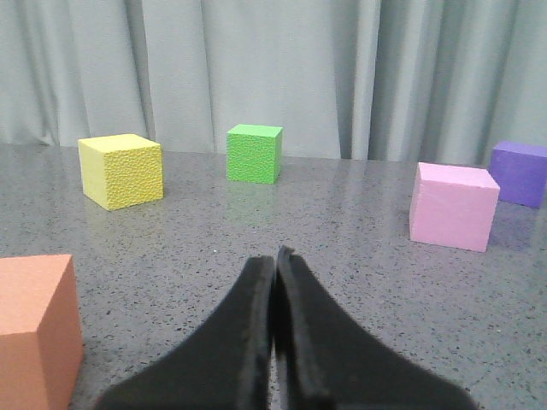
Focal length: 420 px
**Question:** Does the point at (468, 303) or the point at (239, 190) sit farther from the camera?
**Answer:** point at (239, 190)

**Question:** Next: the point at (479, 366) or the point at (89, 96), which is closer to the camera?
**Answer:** point at (479, 366)

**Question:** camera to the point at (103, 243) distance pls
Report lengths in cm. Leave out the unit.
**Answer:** 35.0

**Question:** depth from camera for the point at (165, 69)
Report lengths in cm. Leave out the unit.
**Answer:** 60.1

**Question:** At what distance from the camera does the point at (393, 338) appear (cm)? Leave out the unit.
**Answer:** 25.3

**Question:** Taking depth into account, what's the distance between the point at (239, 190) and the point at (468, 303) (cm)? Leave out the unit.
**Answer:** 27.3

